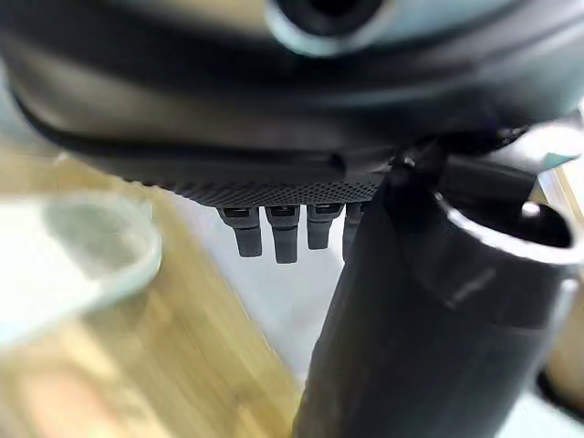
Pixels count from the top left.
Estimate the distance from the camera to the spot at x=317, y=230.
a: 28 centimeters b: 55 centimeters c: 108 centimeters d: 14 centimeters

d

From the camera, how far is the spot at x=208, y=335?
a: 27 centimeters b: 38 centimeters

b

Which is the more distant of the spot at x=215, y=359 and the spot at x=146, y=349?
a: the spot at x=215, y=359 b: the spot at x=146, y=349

a

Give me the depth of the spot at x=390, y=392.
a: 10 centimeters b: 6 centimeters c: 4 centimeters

b

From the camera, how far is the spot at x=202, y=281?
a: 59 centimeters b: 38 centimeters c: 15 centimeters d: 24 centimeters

b

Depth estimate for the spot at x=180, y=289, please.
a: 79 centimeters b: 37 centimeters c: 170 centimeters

b

